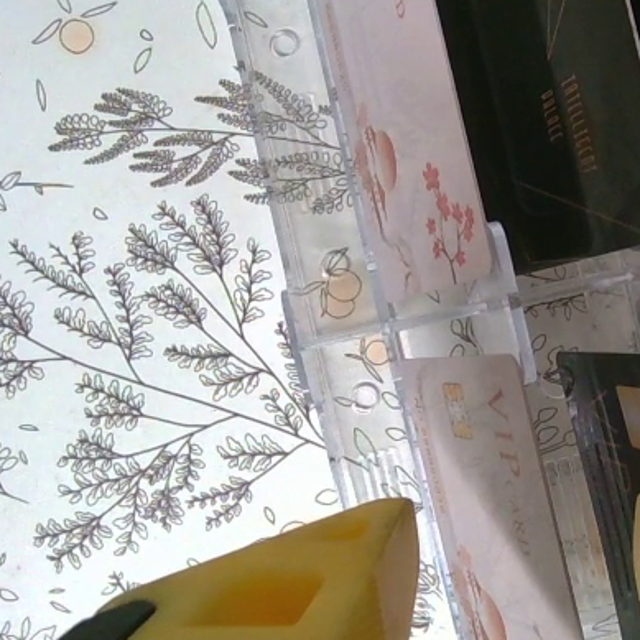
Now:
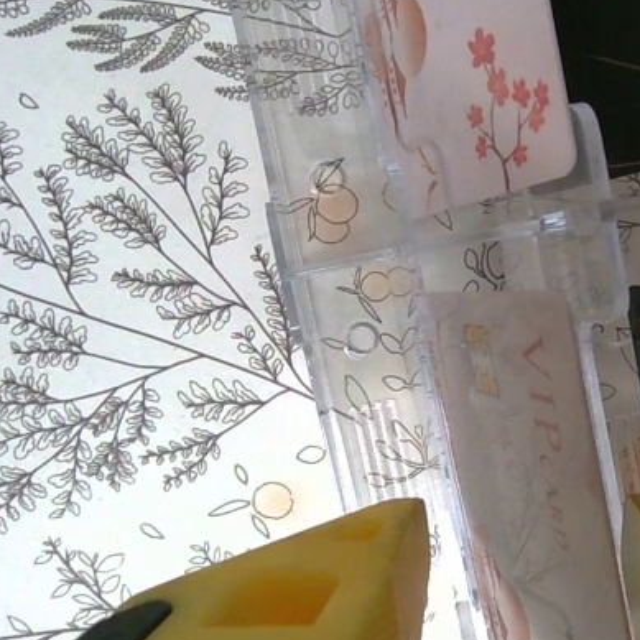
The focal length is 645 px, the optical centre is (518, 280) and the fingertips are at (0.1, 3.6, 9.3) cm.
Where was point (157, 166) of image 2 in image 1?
[199, 261]
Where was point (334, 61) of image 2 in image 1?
[339, 169]
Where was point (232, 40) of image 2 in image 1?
[257, 156]
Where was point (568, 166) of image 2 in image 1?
[488, 268]
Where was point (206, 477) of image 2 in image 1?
[241, 518]
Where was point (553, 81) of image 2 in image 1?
[475, 206]
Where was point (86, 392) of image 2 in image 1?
[143, 448]
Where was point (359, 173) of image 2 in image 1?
[361, 259]
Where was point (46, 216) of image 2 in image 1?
[113, 304]
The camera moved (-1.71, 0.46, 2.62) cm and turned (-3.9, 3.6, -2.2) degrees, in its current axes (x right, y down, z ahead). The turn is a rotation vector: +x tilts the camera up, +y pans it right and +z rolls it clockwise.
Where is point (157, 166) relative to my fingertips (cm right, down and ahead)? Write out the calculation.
In image 1: (199, 261)
Lens distortion: small
Corrected for the turn = (199, 261) rotated by (3.9, -3.6, 2.2) degrees = (147, 202)
Parallax in y = 202 - 166 = 36 px
Pixels from centre = 202 - 280 = -78 px
Depth = (focal length · move down - pixels from centre · move ahead) / parallax = (645 · 0.46 - (-78) · 2.62) / 36 = (296.7 - (-204.36)) / 36 = 501.06 / 36 = 13.9 cm
Right of the camera = (x - centre x) · depth / focal length = (157 - 518) · 13.9 / 645 = -7.8 cm
Down from the camera = (y - centre y) · depth / focal length = (166 - 280) · 13.9 / 645 = -2.5 cm
Offset = (right, down, depth) - fingertips = (-7.8, -2.5, 13.9) - (0.1, 3.6, 9.3) = (-7.9, -6.1, 4.6) cm
Between the fingers? no
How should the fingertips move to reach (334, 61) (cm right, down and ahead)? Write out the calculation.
In image 1: (339, 169)
Lens distortion: small
Corrected for the turn = (339, 169) rotated by (3.9, -3.6, 2.2) degrees = (297, 113)
Parallax in y = 113 - 61 = 52 px
Pixels from centre = 113 - 280 = -167 px
Depth = (focal length · move down - pixels from centre · move ahead) / parallax = (645 · 0.46 - (-167) · 2.62) / 52 = (296.7 - (-437.54)) / 52 = 734.24 / 52 = 14.1 cm
Right of the camera = (x - centre x) · depth / focal length = (334 - 518) · 14.1 / 645 = -4.0 cm
Down from the camera = (y - centre y) · depth / focal length = (61 - 280) · 14.1 / 645 = -4.8 cm
Offset = (right, down, depth) - fingertips = (-4.0, -4.8, 14.1) - (0.1, 3.6, 9.3) = (-4.1, -8.4, 4.8) cm
Between the fingers? no
